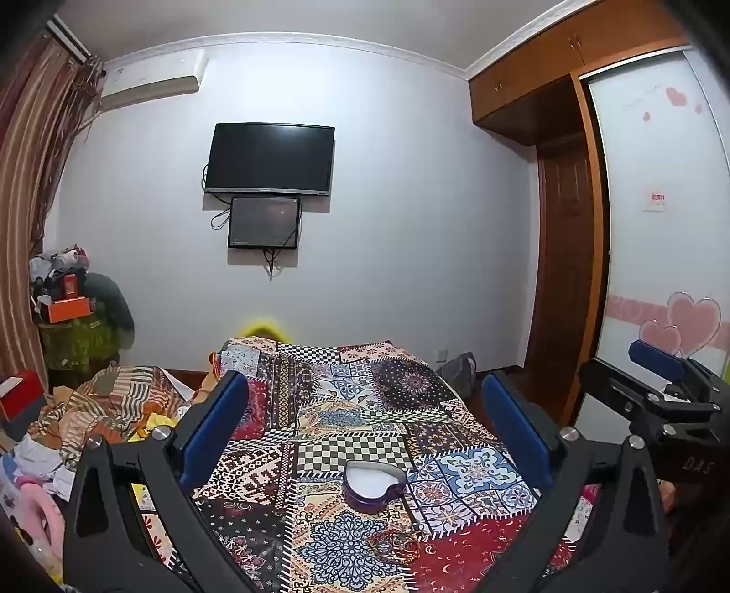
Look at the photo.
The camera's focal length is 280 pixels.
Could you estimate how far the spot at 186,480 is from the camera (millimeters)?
60 millimeters.
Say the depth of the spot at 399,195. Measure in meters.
1.701 meters.
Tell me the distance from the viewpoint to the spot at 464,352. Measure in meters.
2.022 meters.
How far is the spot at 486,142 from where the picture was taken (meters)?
1.831 meters.
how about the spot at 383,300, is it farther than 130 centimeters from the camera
Yes.
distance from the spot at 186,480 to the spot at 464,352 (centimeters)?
215.8 centimeters.
